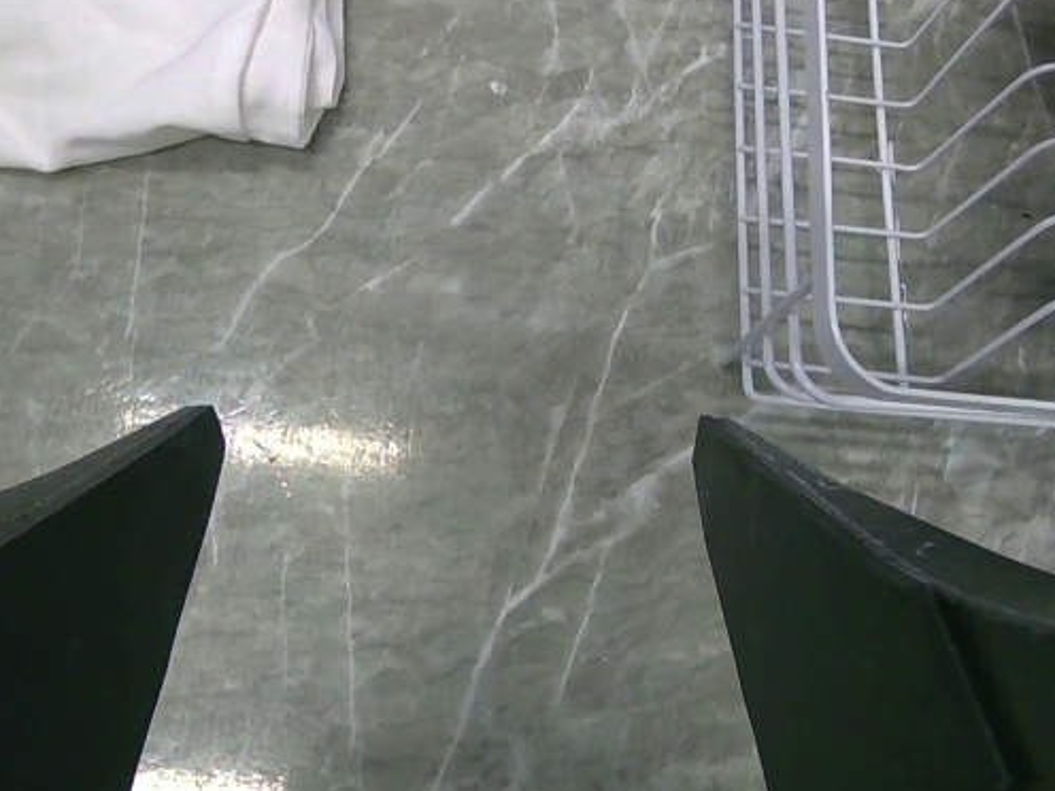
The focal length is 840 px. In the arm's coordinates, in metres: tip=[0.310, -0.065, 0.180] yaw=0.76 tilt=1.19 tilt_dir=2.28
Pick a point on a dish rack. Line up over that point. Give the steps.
Dish rack: at (943, 147)
Where the gripper would land: (410, 514)
Offset right in the picture ≈ 0.229 m
Offset up in the picture ≈ 0.164 m
Picture right, in the arm's axes = (cos(yaw), sin(yaw)) = (cos(0.76), sin(0.76)) = (0.725, 0.689)
Picture up, in the arm's axes = (-sin(yaw), cos(yaw)) = (-0.689, 0.725)
Move = offset right × picture right + offset up × picture up = 0.229 × (0.725, 0.689) + 0.164 × (-0.689, 0.725) = (0.053, 0.277) m
New position = tip + move = (0.310, -0.065) + (0.053, 0.277) = (0.363, 0.212) m
Distance to move = √(0.053² + 0.277²) = 0.282 m
Lined up to begin with (within 0.02 m)? 0.282 ≥ 0.02, so no
